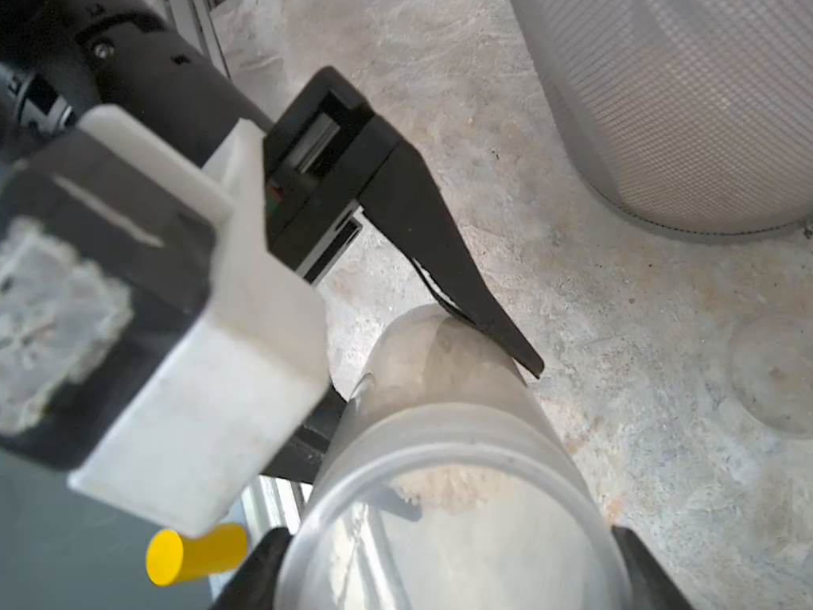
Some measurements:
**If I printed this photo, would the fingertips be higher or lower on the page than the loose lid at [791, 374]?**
Lower.

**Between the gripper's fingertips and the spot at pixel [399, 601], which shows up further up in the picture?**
The gripper's fingertips.

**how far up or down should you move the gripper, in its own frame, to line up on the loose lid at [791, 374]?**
Down: 0.111 m.

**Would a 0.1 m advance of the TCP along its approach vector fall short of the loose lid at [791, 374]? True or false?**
True.

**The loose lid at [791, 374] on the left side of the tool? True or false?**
False.

